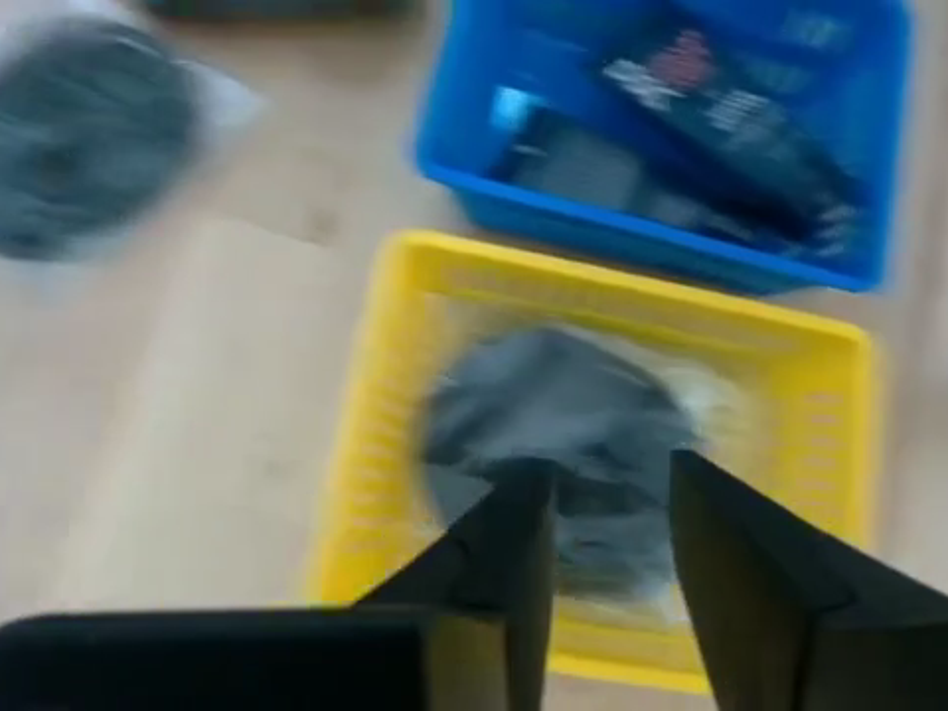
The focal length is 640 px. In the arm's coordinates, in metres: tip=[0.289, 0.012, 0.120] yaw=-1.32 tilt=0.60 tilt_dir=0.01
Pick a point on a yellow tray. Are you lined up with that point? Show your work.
Yellow tray: at (794, 356)
Going straight down, the gripper lands at: (521, 494)
Gap right in the picture ≈ 0.087 m
Gap up in the picture ≈ 0.044 m
Picture right, in the arm's axes = (cos(yaw), sin(yaw)) = (cos(-1.32), sin(-1.32)) = (0.248, -0.969)
Picture up, in the arm's axes = (-sin(yaw), cos(yaw)) = (0.969, 0.248)
Move = gap right × picture right + gap up × picture up = 0.087 × (0.248, -0.969) + 0.044 × (0.969, 0.248) = (0.064, -0.073) m
New position = tip + move = (0.289, 0.012) + (0.064, -0.073) = (0.353, -0.061) m
Distance to move = √(0.064² + (-0.073)²) = 0.097 m
Lined up (within 0.02 m)? 0.097 ≥ 0.02, so no
